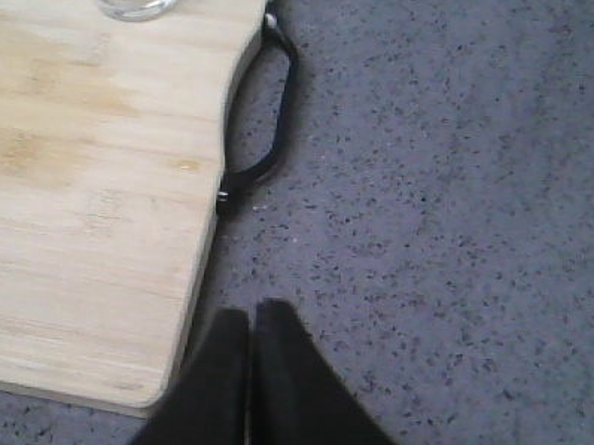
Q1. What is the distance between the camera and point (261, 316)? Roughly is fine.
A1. Approximately 11 cm

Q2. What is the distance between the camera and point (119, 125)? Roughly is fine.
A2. Approximately 30 cm

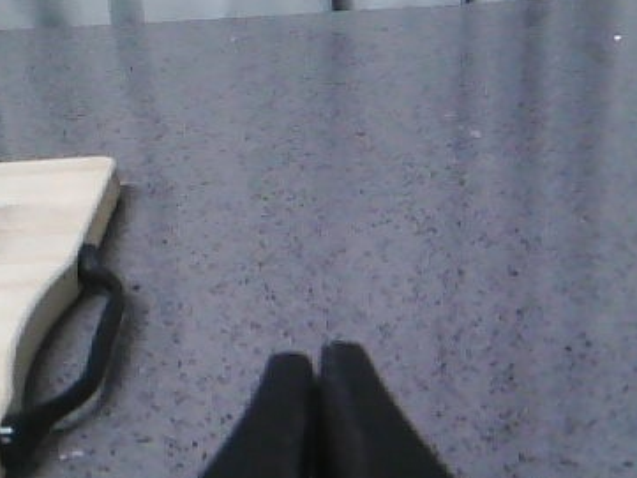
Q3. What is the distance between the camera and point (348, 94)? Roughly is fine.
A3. Approximately 53 cm

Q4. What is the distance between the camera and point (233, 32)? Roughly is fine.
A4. Approximately 66 cm

